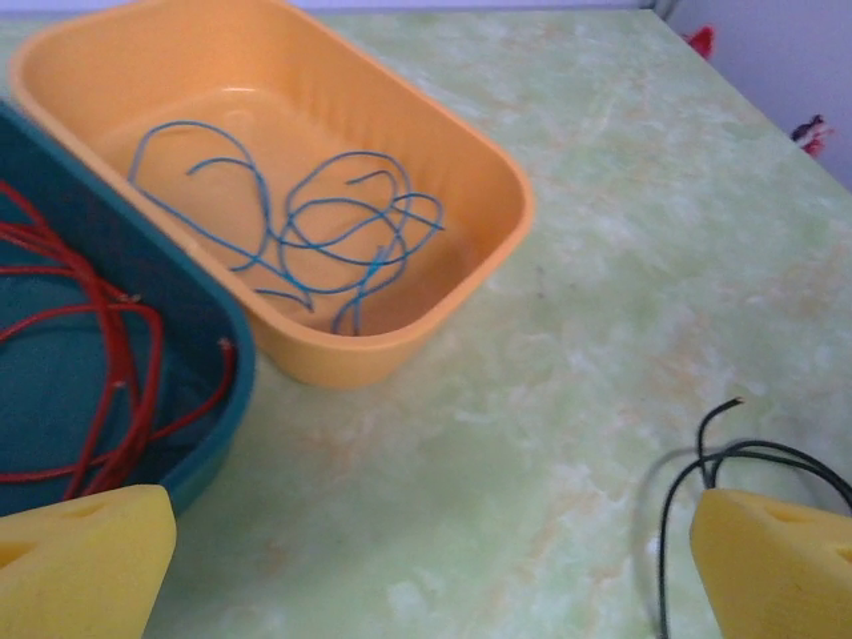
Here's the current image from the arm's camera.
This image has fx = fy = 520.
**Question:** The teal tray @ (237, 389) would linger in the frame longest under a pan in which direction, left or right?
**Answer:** Left

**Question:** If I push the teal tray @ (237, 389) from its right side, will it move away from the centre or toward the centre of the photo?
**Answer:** Away from the centre

